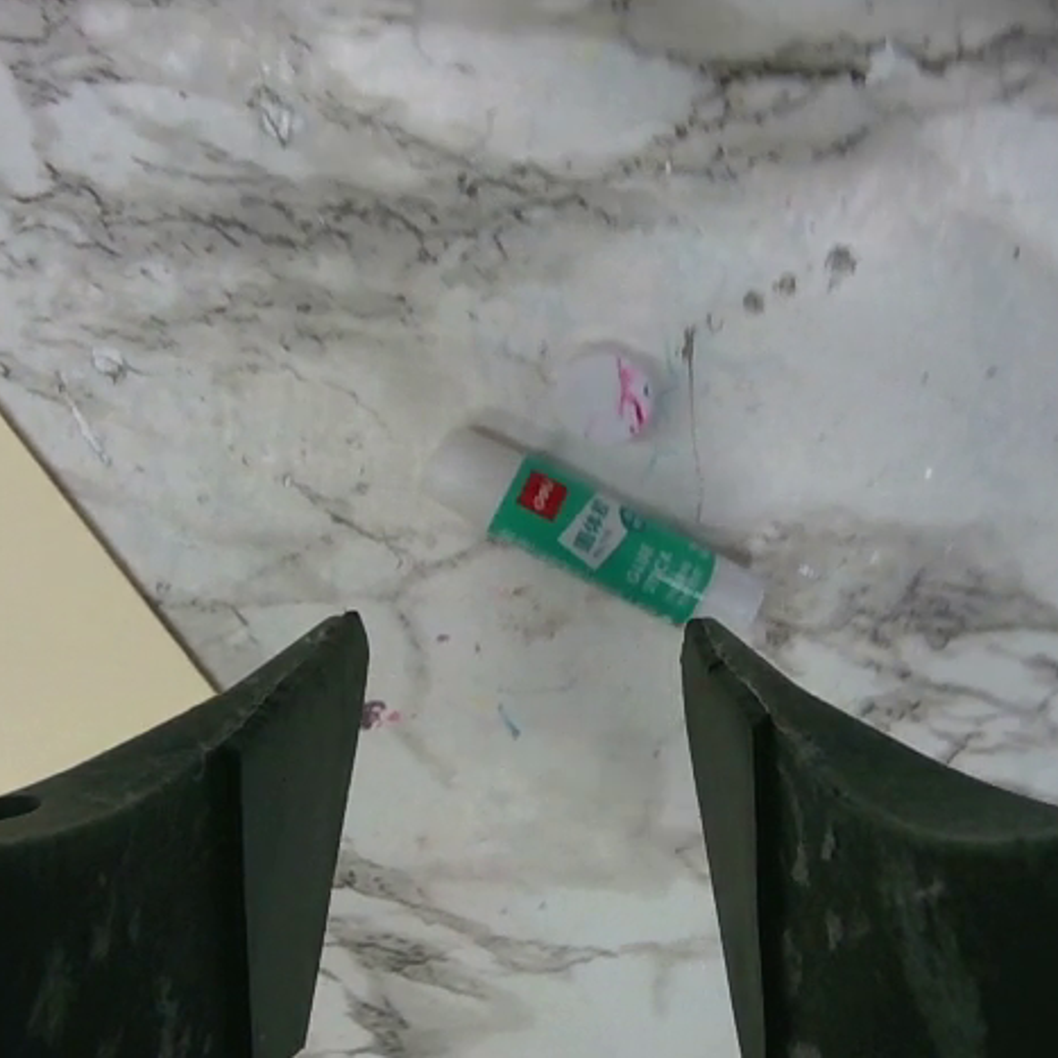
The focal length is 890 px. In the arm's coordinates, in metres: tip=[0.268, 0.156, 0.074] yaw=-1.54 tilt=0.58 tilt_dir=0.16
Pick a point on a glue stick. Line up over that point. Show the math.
Glue stick: at (535, 504)
Where the gripper would land: (549, 541)
Gap right in the image ≈ -0.003 m
Gap up in the image ≈ 0.008 m
Image right, in the arm's axes = (cos(yaw), sin(yaw)) = (cos(-1.54), sin(-1.54)) = (0.031, -1.000)
Image up, in the arm's axes = (-sin(yaw), cos(yaw)) = (1.000, 0.031)
Move = gap right × image right + gap up × image up = -0.003 × (0.031, -1.000) + 0.008 × (1.000, 0.031) = (0.008, 0.003) m
New position = tip + move = (0.268, 0.156) + (0.008, 0.003) = (0.276, 0.159) m
Distance to move = √(0.008² + 0.003²) = 0.009 m
Lined up already (within 0.02 m)? 0.009 < 0.02, so yes
